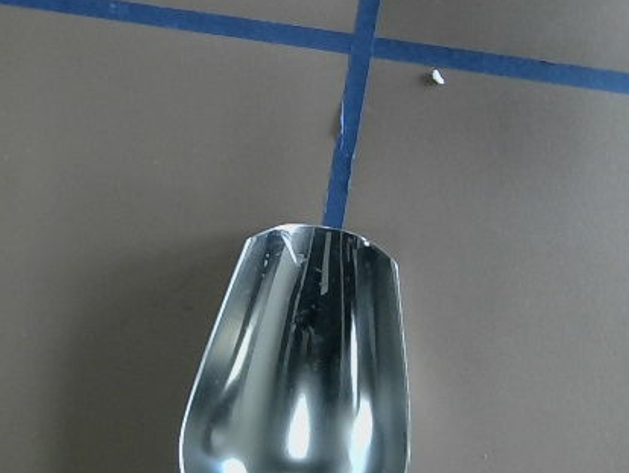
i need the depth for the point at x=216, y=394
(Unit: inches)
12.1 in

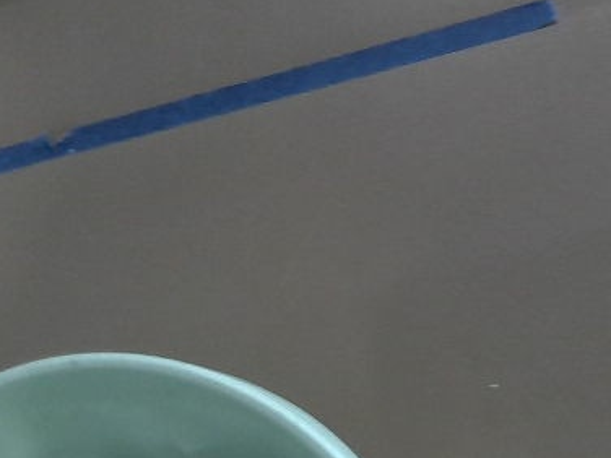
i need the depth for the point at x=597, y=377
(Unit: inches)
9.7 in

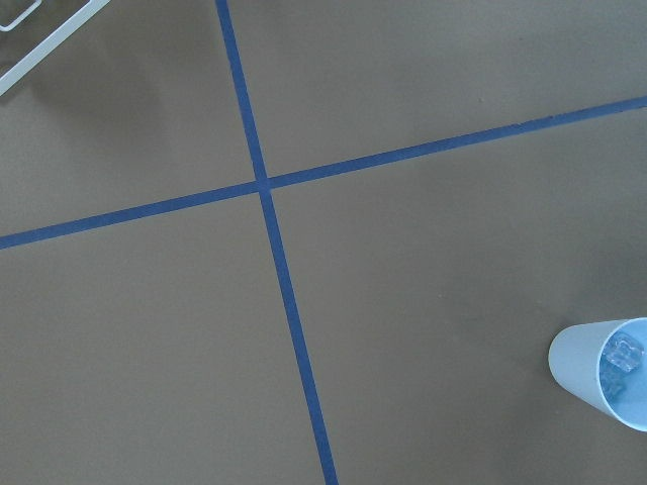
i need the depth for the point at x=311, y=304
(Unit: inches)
15.4 in

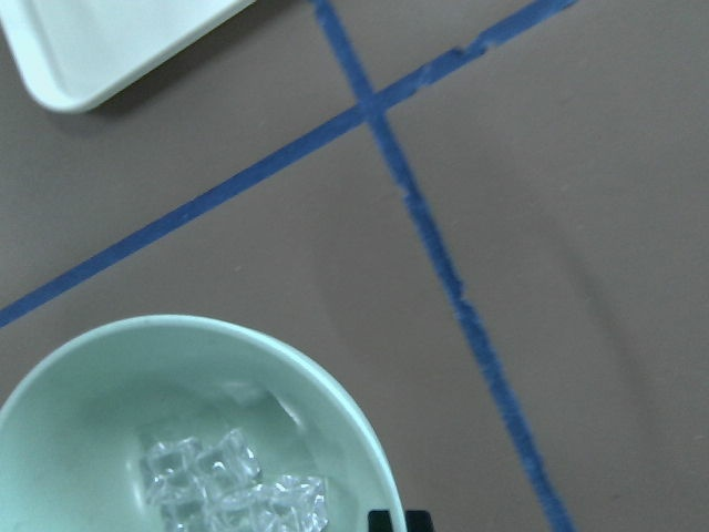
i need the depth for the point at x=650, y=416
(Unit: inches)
8.9 in

